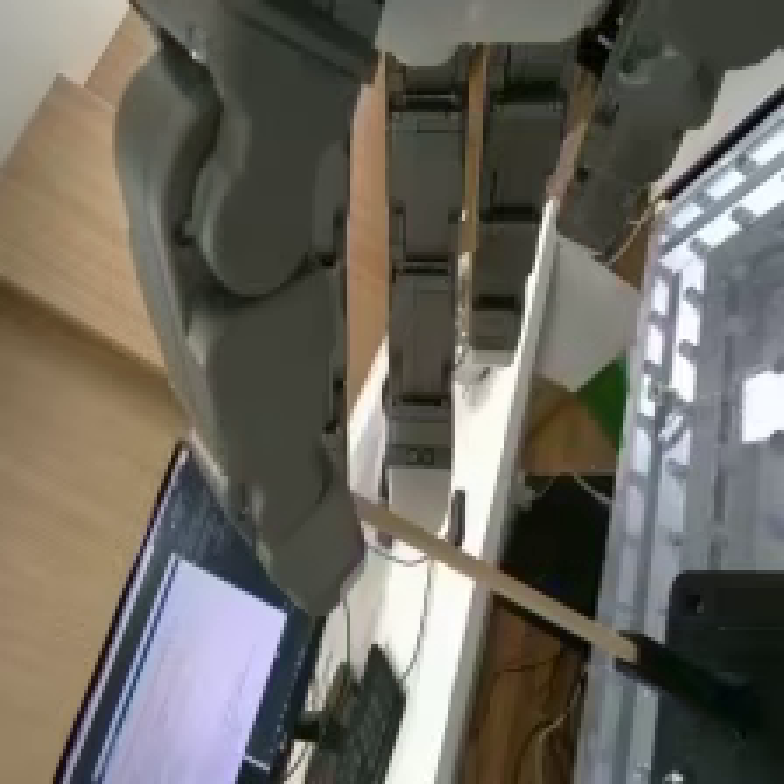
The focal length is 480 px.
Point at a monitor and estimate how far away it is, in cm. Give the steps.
Pixel: (204, 666)
Opposite edges: (115, 612), (306, 683)
Apparent size = sqrt((306 - 115)^2 + (683 - 612)^2) = 204 px
True size: about 32.6 cm
Distance from the camera = focal length * true size / apparent size = 480 * 32.6 / 204 = 76.7 cm
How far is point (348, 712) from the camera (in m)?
0.78
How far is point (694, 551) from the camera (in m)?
0.21
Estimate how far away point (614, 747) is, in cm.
21.6
